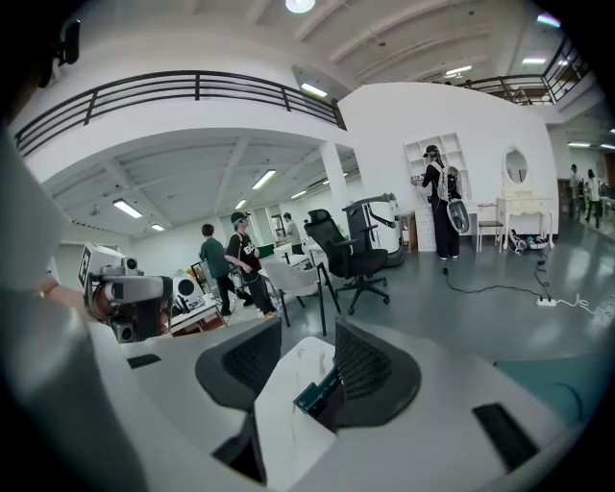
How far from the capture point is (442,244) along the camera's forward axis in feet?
5.213

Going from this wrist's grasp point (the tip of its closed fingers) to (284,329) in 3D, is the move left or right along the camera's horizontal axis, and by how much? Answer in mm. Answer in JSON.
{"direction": "left", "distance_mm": 244}

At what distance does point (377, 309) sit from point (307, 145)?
3301mm

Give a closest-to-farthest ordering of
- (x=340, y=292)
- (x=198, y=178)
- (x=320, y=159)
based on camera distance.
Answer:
1. (x=340, y=292)
2. (x=198, y=178)
3. (x=320, y=159)

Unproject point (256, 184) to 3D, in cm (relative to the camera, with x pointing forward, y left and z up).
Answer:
(354.1, 140.4, 163.7)

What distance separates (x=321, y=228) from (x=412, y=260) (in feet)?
4.988

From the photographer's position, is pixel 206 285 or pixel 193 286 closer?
pixel 193 286

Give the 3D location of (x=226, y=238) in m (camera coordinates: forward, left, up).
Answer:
(5.532, 3.439, 0.324)

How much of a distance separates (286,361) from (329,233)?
1.453 metres

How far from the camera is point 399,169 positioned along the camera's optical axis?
228.5 centimetres

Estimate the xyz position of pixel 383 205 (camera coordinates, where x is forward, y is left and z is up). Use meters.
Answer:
(1.809, -1.024, 0.567)

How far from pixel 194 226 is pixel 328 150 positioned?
557.0 cm

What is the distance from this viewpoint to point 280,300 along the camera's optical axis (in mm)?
1758

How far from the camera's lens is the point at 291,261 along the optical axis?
2.055 m

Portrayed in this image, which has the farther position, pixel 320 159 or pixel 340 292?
pixel 320 159

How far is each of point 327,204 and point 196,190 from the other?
4387 mm

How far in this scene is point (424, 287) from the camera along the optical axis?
4.229 ft

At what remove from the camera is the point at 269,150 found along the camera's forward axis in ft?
8.358

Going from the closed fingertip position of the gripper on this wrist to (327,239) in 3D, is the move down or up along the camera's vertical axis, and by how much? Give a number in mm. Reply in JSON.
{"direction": "up", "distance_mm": 127}

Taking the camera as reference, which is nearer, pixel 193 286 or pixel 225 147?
pixel 193 286

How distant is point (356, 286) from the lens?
1.504m

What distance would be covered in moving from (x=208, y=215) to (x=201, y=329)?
17.342 feet

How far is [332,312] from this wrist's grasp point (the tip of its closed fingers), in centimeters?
148.8

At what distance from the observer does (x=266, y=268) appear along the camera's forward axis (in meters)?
1.130

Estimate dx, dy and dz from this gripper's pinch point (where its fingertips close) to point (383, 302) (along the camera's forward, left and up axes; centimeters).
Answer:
(120.4, -76.1, -50.8)

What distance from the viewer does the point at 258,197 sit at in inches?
202.85

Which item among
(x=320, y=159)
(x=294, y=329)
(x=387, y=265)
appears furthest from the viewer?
(x=320, y=159)
